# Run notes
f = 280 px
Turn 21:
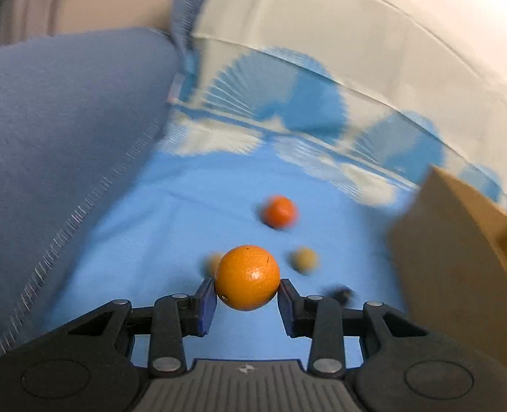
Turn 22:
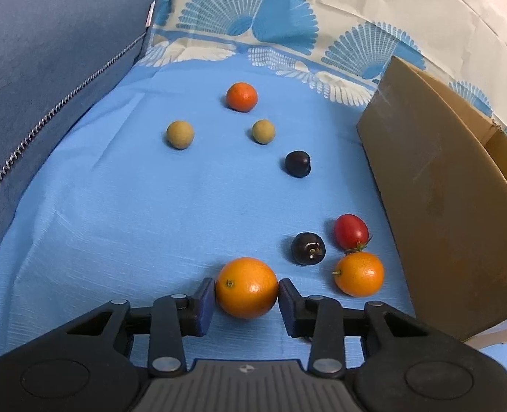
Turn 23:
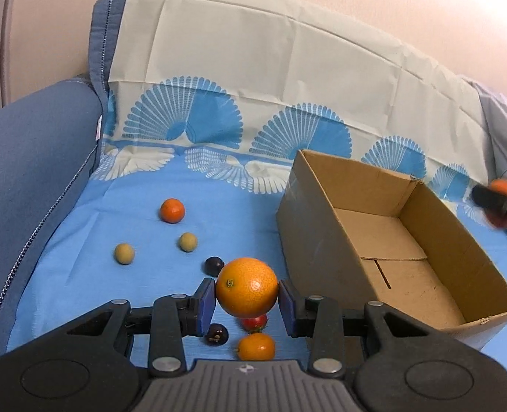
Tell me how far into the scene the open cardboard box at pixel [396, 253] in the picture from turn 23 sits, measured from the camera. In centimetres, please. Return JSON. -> {"answer_cm": 44.0}
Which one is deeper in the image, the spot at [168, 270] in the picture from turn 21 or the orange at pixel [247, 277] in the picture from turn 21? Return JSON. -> {"answer": "spot at [168, 270] in the picture from turn 21"}
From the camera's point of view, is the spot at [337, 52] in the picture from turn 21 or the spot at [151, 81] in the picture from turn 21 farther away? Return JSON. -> {"answer": "spot at [337, 52] in the picture from turn 21"}
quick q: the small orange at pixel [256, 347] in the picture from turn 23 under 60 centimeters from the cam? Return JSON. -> {"answer": true}
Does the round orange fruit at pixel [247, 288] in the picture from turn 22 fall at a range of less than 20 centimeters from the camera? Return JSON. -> {"answer": true}
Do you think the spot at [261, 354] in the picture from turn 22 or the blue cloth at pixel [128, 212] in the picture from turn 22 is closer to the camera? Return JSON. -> {"answer": "spot at [261, 354] in the picture from turn 22"}
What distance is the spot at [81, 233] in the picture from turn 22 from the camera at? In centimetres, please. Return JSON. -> {"answer_cm": 17.4}
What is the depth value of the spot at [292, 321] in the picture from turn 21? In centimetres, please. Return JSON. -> {"answer_cm": 9.6}
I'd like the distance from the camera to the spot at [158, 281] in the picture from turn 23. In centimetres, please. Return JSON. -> {"answer_cm": 32.4}
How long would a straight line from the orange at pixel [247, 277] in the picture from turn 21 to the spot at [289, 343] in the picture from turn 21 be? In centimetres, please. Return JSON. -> {"answer_cm": 12.0}
